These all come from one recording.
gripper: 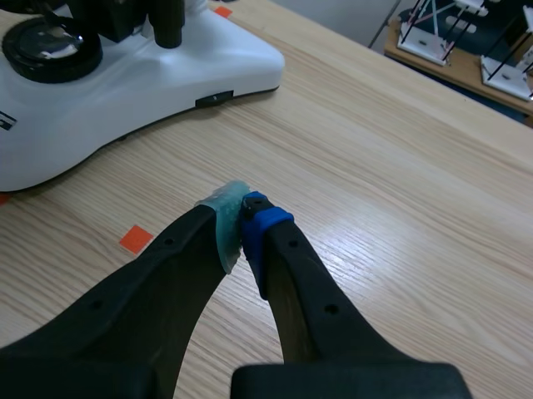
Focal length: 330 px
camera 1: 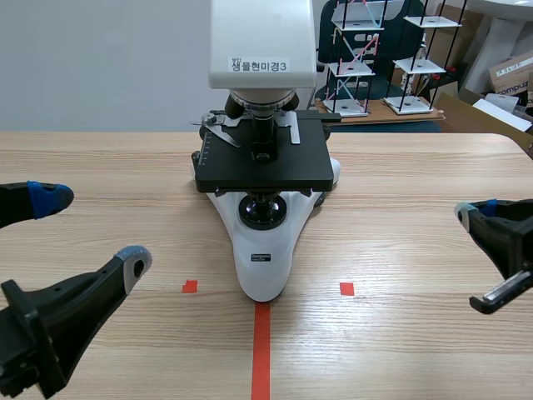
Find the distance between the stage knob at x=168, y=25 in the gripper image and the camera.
Somewhere near 244 millimetres.
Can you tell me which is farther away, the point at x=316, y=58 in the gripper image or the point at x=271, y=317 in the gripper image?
Farther: the point at x=316, y=58 in the gripper image
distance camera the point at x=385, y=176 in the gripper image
Roughly 350 millimetres.
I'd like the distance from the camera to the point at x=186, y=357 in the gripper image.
The camera is 230 millimetres from the point at x=186, y=357 in the gripper image.
